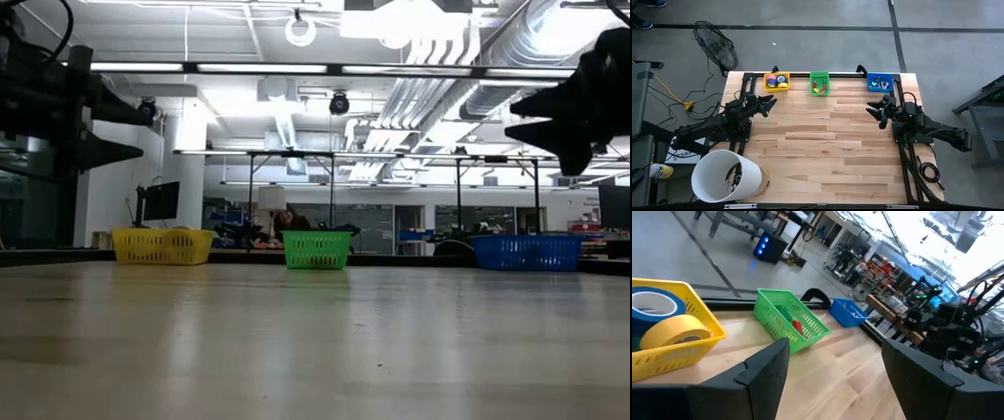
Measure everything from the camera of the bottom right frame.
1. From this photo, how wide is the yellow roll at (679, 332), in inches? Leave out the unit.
1.1
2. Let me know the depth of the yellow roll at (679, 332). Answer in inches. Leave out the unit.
7.7
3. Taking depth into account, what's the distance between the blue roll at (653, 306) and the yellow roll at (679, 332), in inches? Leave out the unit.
2.4
